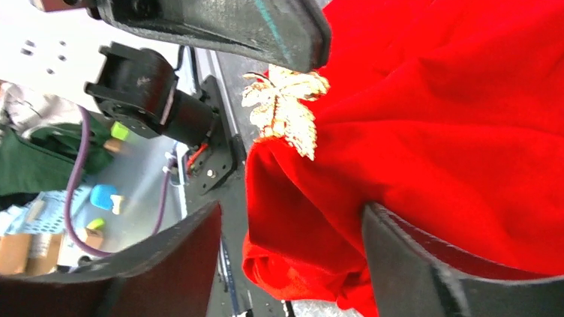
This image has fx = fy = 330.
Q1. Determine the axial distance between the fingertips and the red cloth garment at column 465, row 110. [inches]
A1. 3in.

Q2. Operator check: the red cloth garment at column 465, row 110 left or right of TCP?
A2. Right.

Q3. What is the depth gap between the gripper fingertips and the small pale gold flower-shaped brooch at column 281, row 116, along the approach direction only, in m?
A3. 0.01m.

